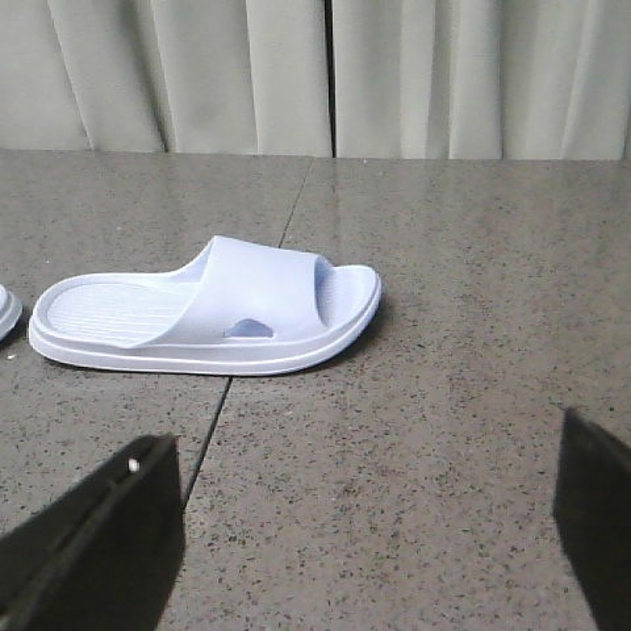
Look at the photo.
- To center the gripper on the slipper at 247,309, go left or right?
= left
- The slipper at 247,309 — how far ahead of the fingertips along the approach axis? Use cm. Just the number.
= 28.9
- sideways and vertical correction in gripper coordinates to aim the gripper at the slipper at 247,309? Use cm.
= left 7.3, down 8.0
